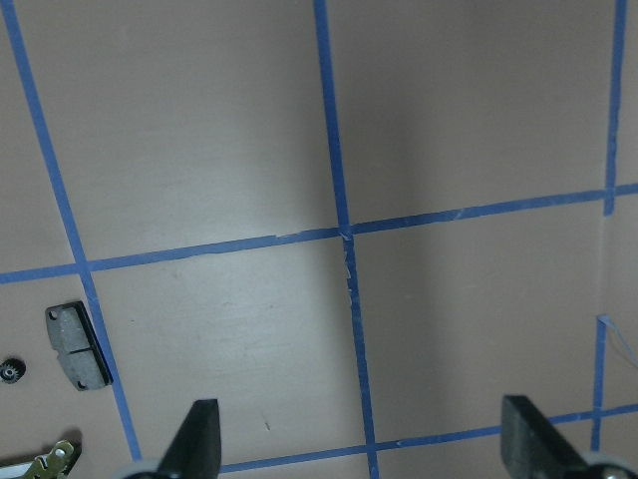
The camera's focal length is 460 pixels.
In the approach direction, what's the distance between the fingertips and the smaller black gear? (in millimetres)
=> 261 mm
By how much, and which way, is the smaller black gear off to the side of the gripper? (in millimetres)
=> 305 mm left
